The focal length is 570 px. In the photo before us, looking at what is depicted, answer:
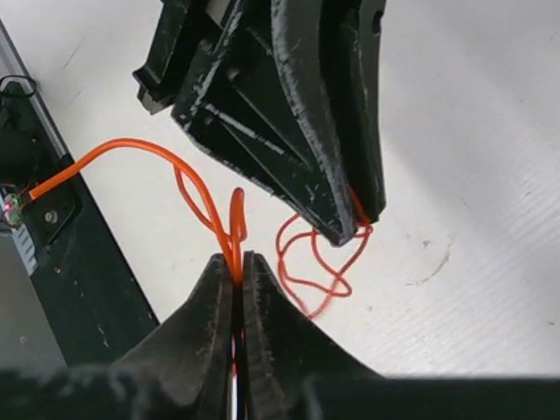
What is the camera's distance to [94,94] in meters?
0.568

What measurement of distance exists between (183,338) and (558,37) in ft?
1.104

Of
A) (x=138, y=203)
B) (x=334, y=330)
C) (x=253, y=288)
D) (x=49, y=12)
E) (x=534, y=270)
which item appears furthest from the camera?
(x=49, y=12)

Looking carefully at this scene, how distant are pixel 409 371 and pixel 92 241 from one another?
33.2 cm

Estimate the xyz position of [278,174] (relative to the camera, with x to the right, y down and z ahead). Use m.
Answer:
(-0.001, -0.015, 0.232)

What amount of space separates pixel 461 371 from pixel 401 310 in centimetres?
5.2

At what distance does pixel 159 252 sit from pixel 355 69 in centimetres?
34.2

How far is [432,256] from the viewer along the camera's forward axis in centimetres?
38.1

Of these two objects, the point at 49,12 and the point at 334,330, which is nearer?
the point at 334,330

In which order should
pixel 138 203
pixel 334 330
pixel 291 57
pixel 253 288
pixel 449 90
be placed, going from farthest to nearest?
1. pixel 138 203
2. pixel 334 330
3. pixel 449 90
4. pixel 291 57
5. pixel 253 288

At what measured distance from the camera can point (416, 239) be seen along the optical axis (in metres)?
0.387

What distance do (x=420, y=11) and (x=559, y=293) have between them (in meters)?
0.201

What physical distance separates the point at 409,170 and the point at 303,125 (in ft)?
0.658

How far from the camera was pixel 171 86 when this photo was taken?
21.8 centimetres

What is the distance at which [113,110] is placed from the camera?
1.808 ft

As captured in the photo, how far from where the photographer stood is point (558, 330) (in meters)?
0.341

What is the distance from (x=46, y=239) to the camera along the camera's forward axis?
1.941ft

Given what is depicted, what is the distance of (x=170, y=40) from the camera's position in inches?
7.97

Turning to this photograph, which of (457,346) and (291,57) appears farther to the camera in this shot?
(457,346)

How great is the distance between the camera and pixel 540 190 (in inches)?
13.71

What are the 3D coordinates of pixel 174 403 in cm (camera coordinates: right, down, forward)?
(-0.7, 1.3, 4.0)

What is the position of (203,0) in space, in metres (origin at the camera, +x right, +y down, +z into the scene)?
(-0.026, -0.071, 0.190)

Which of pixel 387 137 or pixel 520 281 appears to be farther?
pixel 387 137
